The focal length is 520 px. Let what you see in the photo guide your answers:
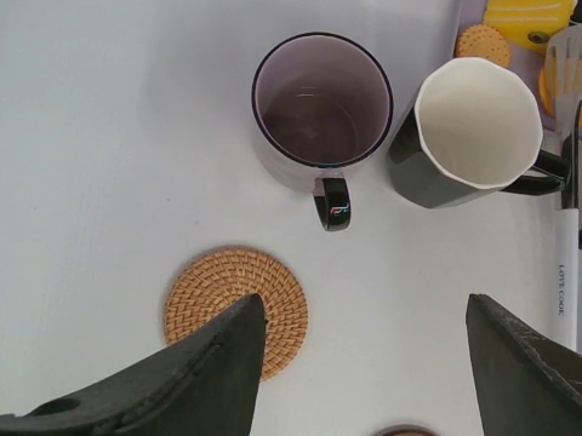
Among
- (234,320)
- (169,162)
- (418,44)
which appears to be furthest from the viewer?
(418,44)

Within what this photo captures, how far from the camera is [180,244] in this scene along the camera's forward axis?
0.392 metres

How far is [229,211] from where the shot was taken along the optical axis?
0.399 m

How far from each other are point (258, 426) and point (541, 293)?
24.6cm

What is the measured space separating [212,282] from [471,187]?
0.638 ft

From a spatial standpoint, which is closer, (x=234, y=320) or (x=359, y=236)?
(x=234, y=320)

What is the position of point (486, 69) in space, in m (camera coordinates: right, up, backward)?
(0.122, 0.093, -0.315)

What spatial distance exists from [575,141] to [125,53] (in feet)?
1.165

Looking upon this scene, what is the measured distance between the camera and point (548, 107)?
0.414m

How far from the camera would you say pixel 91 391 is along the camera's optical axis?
0.287ft

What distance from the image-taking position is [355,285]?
39.5 centimetres

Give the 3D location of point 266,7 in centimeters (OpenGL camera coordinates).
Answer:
(-1.8, 16.8, -43.2)

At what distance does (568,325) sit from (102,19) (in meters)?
0.437

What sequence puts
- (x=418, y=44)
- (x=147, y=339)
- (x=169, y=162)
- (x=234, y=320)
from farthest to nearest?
(x=418, y=44) → (x=169, y=162) → (x=147, y=339) → (x=234, y=320)

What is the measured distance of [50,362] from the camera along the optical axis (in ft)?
1.223

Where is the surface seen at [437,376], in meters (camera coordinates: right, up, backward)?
(0.113, -0.123, -0.386)

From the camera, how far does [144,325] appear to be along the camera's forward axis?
1.248 ft

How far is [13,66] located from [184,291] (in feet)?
0.664

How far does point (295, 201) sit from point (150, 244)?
0.108 meters

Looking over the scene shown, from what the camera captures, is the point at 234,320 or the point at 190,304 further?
the point at 190,304

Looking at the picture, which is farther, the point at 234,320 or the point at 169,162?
the point at 169,162

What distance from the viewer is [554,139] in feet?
1.342

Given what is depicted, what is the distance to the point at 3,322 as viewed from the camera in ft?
1.233
